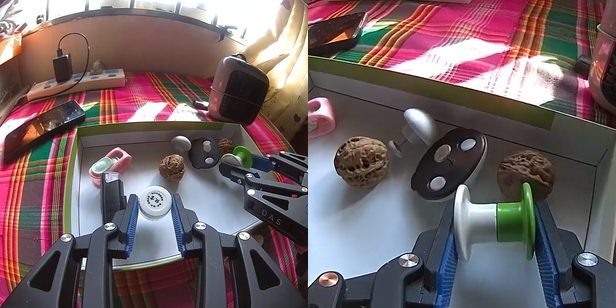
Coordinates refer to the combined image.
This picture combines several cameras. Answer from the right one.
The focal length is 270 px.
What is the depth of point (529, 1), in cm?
32.7
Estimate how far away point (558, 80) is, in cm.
21.3
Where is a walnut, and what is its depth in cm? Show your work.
Position in the image: (527, 172)
Edge pixels: (496, 177), (555, 175)
Span in the image = √((555 − 496)² + (177 − 175)²) = 59 px
Real span ≈ 3.0 cm
Depth = focal length × real span ÷ span in the image = 270 × 3.0 ÷ 59 = 13.7 cm
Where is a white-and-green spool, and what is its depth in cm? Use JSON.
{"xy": [494, 222], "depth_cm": 10.1}
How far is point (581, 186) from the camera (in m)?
0.151
